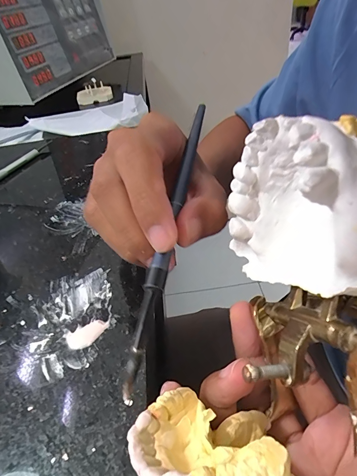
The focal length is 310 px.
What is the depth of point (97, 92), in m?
0.58
